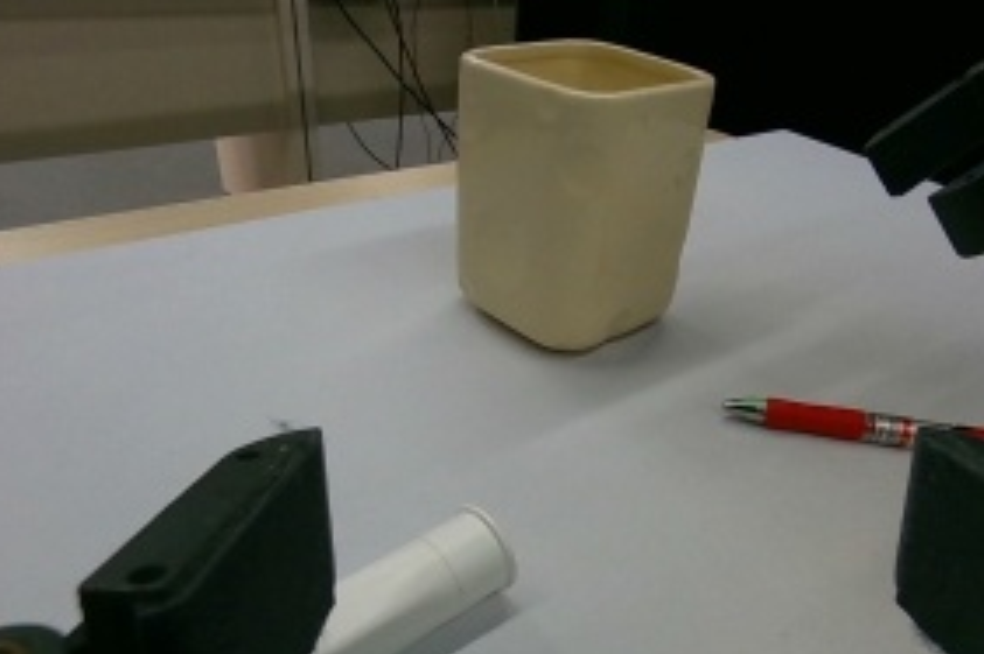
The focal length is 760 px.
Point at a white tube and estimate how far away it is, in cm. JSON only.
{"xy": [418, 585], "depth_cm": 19.9}
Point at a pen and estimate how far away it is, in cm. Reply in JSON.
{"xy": [884, 428], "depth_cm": 29.9}
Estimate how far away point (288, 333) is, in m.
0.33
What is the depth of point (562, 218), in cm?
29.0
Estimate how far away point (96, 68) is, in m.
1.37
